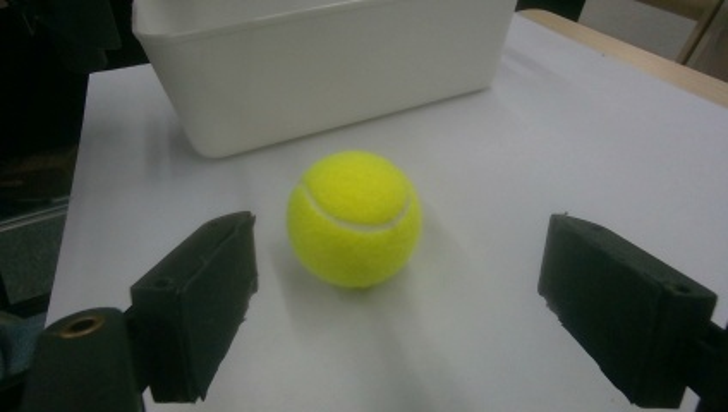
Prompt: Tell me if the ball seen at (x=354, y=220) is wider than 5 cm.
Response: Yes

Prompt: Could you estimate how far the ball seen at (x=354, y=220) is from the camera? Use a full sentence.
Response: From the lens, the ball seen at (x=354, y=220) is about 15.7 cm away.

